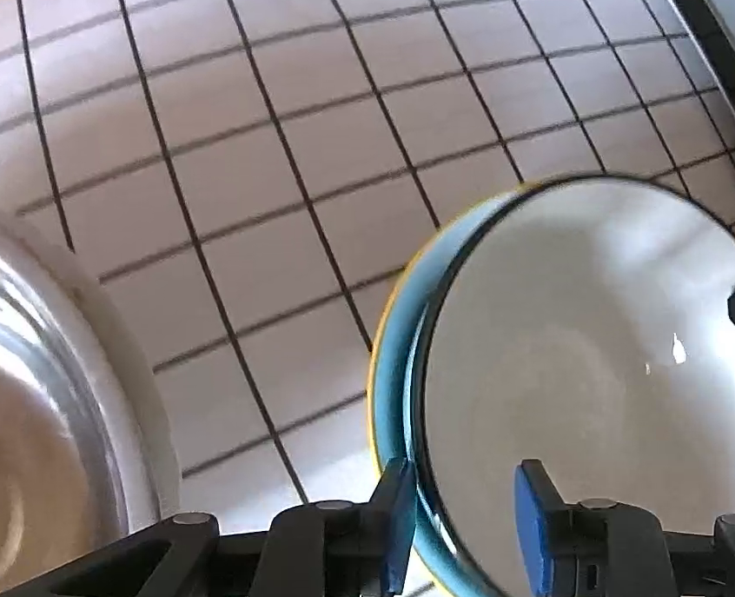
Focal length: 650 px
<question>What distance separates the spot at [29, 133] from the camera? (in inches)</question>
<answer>9.4 in</answer>
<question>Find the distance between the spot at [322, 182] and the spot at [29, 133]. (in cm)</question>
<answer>12.7 cm</answer>
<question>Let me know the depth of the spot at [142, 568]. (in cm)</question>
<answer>8.1 cm</answer>
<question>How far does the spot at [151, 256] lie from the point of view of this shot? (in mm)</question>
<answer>238 mm</answer>
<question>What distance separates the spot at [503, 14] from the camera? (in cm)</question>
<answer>30.6 cm</answer>
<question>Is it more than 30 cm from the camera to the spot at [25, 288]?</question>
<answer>no</answer>
